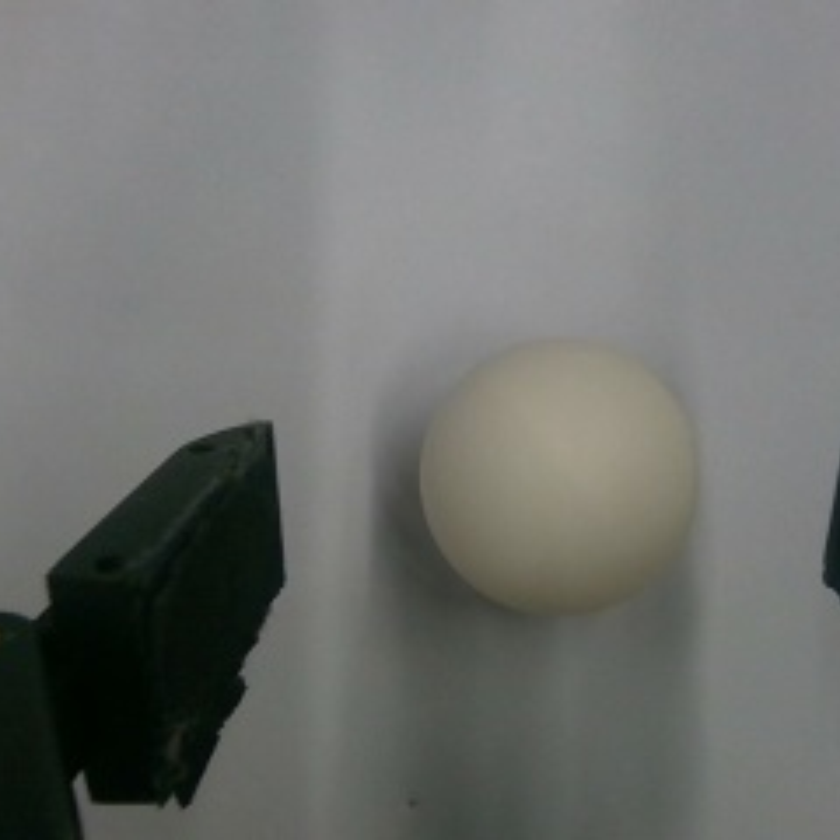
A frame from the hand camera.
Find the true width of the white ball near (x=558, y=446).
(A) 8.0 cm
(B) 3.7 cm
(C) 5.4 cm
(D) 2.5 cm
(B) 3.7 cm
Need depth of the white ball near (x=558, y=446) from the camera.
(A) 16.0 cm
(B) 3.3 cm
(C) 5.5 cm
(D) 9.4 cm
(D) 9.4 cm
